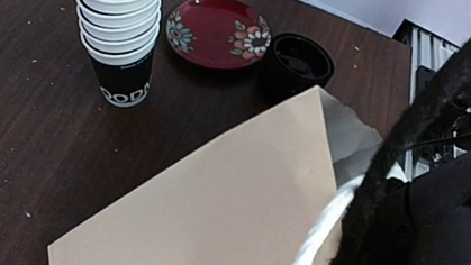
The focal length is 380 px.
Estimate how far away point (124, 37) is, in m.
0.34
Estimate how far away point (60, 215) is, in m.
0.35
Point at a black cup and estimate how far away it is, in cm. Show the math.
Position in the image: (295, 65)
Opposite edges: (258, 76), (326, 51)
Size in pixels = √((326 - 258)² + (76 - 51)²) = 72 px
True size ≈ 9.6 cm
Depth = focal length · true size / size in pixels = 380 · 9.6 / 72 = 50.7 cm
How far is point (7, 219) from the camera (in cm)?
32.8
